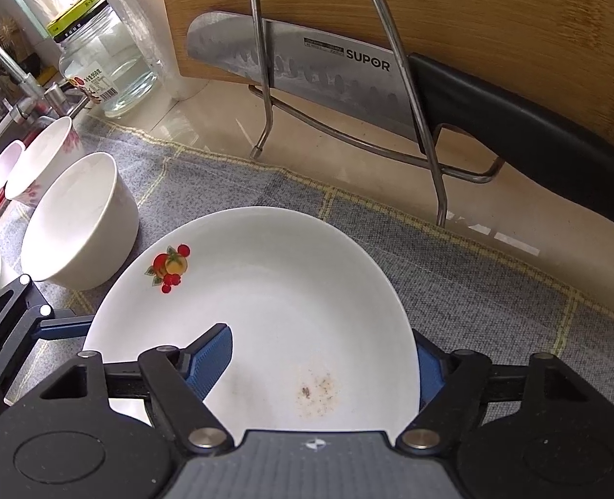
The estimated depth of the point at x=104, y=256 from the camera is 21.3 centimeters.
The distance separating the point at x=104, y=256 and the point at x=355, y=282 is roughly 16.9 centimeters.
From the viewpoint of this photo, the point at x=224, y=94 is 31.5 centimeters away.
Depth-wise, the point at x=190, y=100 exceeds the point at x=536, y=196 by 15.7 centimeters.
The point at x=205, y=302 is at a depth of 17.4 centimeters.
